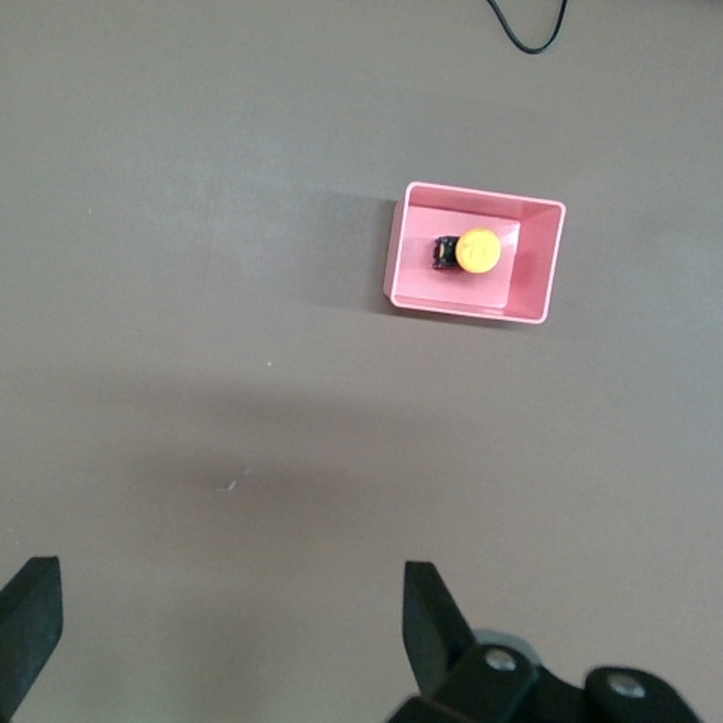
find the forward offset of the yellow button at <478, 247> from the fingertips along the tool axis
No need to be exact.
approximately 35 centimetres
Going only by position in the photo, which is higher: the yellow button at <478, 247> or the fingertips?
the yellow button at <478, 247>
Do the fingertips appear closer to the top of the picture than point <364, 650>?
yes
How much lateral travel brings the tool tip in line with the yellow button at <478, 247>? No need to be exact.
19 centimetres right
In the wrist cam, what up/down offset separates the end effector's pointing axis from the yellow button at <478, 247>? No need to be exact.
12 centimetres up
